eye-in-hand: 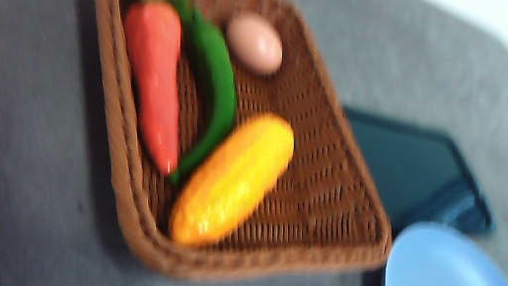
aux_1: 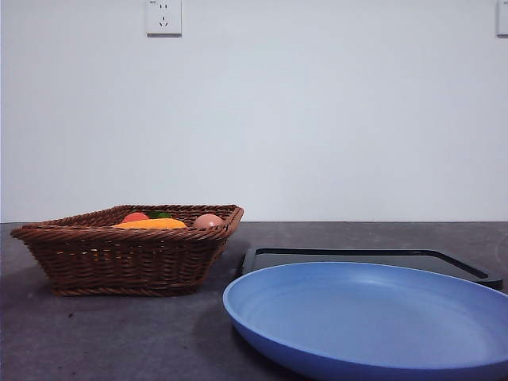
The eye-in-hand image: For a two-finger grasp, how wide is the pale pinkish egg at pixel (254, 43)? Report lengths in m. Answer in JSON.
{"result_m": 0.06}
